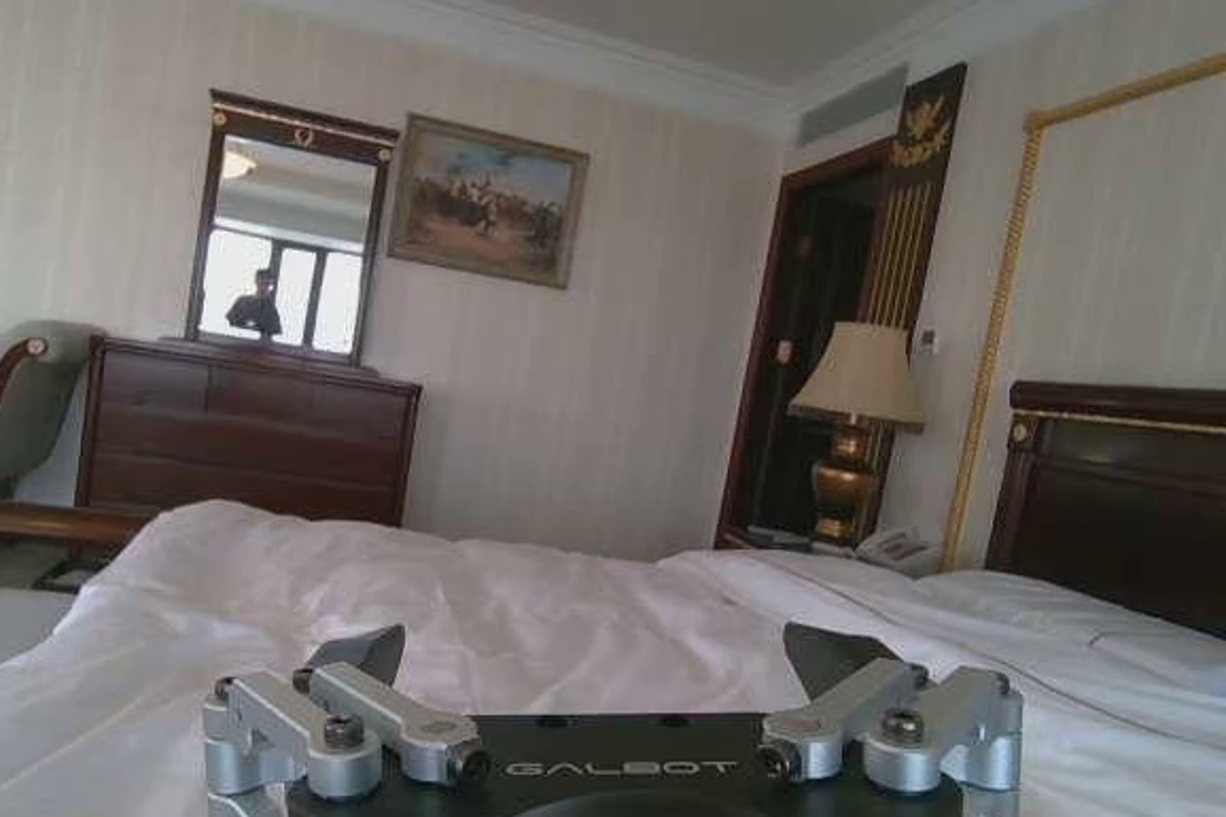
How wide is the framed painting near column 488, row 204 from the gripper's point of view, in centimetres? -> 78.6 cm, roughly.
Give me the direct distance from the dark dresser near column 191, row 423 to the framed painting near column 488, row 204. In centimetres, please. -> The distance is about 152.8 cm.
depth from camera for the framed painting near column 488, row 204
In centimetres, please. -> The depth is 359.8 cm.
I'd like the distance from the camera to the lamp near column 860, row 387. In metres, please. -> That's 2.605 m.
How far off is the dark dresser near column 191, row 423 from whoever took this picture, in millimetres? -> 2975 mm or so.
